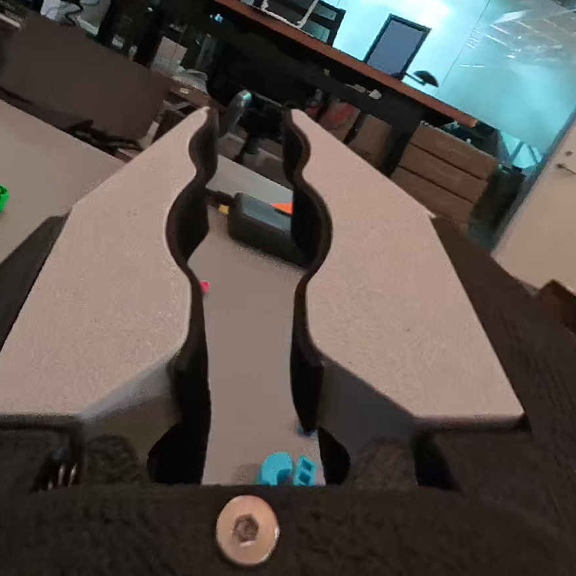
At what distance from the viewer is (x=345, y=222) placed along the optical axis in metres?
0.095

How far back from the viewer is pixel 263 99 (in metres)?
2.274

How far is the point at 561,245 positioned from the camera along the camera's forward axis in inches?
163.52

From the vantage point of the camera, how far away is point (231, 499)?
5.9cm

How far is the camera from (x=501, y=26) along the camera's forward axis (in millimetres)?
3477

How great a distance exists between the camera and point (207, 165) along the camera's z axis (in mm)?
119

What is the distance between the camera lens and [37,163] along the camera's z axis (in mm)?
357

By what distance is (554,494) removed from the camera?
0.065 m
